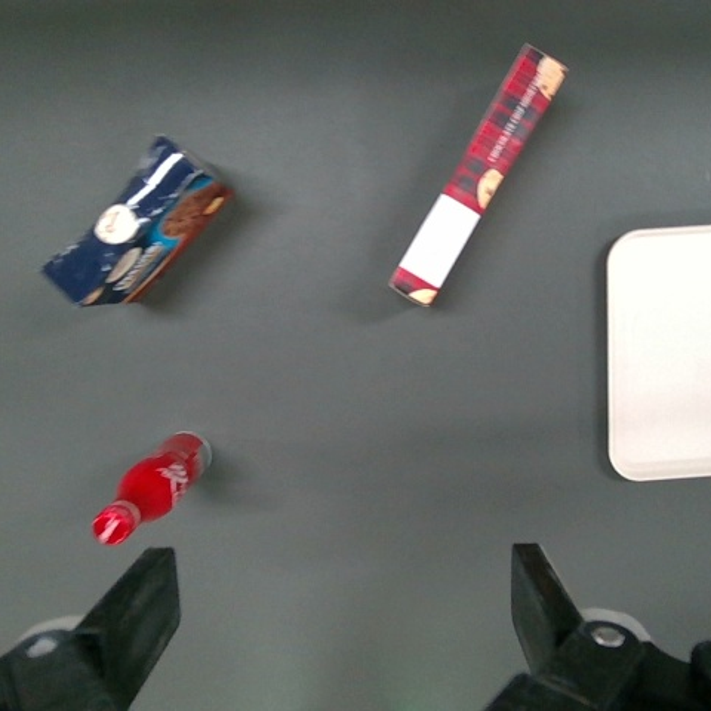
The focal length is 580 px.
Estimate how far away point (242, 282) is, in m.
0.59
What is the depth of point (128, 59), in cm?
56.1
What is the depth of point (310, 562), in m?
0.64
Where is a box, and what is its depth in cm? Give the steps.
Location: (175, 193)
Opposite edges: (76, 302), (199, 162)
Span in the image = √((199 - 76)² + (302 - 162)²) = 186 px
True span ≈ 15.3 cm
Depth = focal length × true span / span in the image = 580 × 15.3 / 186 = 47.7 cm
